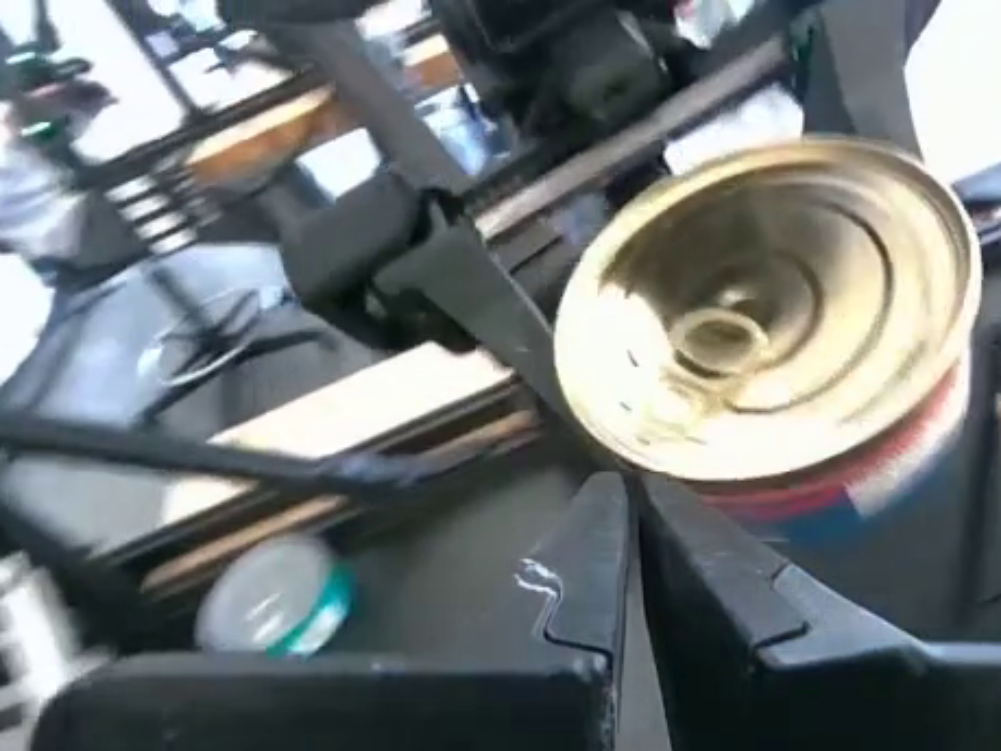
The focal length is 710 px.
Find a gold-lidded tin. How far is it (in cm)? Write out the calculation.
Location: (766, 317)
Opposite edges: (586, 428), (954, 197)
Size in the image = √((954 - 586)² + (428 - 197)²) = 434 px
Real size ≈ 8.9 cm
Distance from the camera = focal length × real size / size in the image = 710 × 8.9 / 434 = 14.6 cm
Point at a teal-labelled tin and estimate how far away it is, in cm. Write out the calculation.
Location: (278, 608)
Opposite edges: (211, 588), (352, 602)
Size in the image = √((352 - 211)² + (602 - 588)²) = 142 px
Real size ≈ 9.3 cm
Distance from the camera = focal length × real size / size in the image = 710 × 9.3 / 142 = 46.5 cm
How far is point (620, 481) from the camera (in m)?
0.103
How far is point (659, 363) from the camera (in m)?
0.163
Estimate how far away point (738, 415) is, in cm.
14.5
